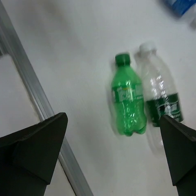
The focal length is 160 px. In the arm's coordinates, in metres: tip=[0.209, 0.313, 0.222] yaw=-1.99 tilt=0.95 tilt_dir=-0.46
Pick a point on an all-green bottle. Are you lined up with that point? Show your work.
All-green bottle: at (128, 104)
Going straight down, the gripper lands at: (111, 113)
Offset right in the picture ≈ 0.032 m
Offset up in the picture ≈ 0.019 m
Picture right, in the arm's axes = (cos(yaw), sin(yaw)) = (cos(-1.99), sin(-1.99)) = (-0.407, -0.913)
Picture up, in the arm's axes = (-sin(yaw), cos(yaw)) = (0.913, -0.407)
Move = offset right × picture right + offset up × picture up = 0.032 × (-0.407, -0.913) + 0.019 × (0.913, -0.407) = (0.004, -0.037) m
Goal = tip + move = (0.209, 0.313) + (0.004, -0.037) = (0.213, 0.276) m
Distance to move = √(0.004² + (-0.037)²) = 0.037 m
Lined up (within 0.02 m)? 0.037 ≥ 0.02, so no
